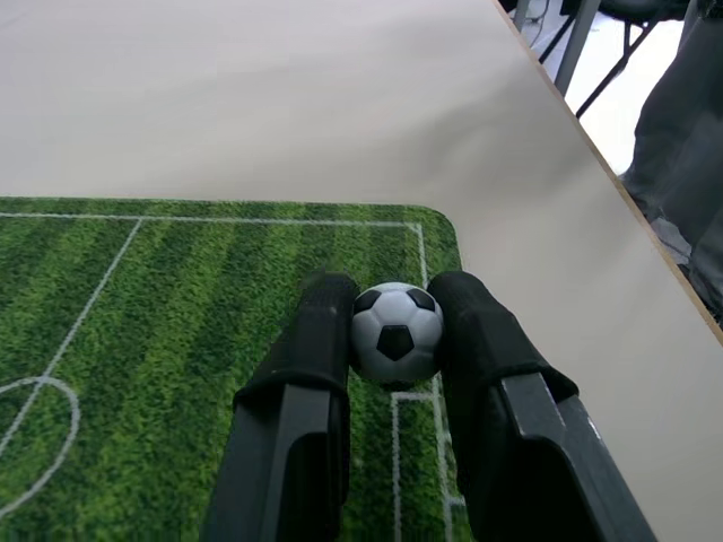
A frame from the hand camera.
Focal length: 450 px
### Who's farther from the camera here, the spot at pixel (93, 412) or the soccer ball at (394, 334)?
spot at pixel (93, 412)

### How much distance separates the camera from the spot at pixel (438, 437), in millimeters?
112

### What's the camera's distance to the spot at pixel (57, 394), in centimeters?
12.6

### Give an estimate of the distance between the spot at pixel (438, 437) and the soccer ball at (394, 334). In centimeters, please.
4.4

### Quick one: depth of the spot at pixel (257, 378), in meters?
0.065

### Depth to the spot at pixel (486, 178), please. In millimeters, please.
197

